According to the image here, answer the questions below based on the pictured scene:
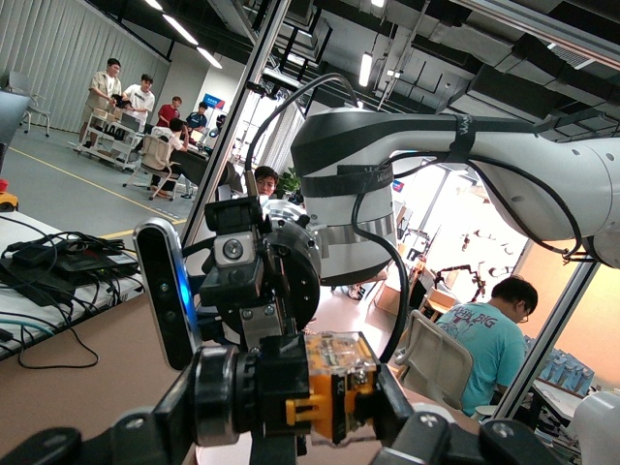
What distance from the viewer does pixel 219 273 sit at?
0.736 ft

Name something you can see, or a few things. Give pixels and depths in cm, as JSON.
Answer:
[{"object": "switch", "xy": [334, 388], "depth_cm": 13.0}]

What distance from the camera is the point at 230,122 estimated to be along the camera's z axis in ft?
3.763

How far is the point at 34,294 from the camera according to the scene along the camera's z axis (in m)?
0.873

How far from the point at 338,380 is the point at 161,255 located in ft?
0.481

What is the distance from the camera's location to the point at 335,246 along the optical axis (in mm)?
360

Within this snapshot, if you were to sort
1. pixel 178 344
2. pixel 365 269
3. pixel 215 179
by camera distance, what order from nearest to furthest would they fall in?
pixel 178 344 → pixel 365 269 → pixel 215 179

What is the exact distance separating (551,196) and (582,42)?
1.020 meters

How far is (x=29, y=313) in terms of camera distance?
829mm

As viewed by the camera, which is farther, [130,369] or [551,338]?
[551,338]

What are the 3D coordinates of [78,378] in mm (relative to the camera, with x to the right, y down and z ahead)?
(-444, 268, 705)

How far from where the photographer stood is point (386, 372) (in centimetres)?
14.5

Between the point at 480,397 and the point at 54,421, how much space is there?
1.759 metres

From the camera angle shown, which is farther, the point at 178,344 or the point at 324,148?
the point at 324,148

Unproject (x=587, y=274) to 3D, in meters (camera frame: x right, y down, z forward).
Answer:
(0.864, 0.119, 1.171)

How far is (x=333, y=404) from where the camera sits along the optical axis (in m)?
0.130

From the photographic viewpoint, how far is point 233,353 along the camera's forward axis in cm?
14.1

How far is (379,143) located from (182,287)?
21.1 cm
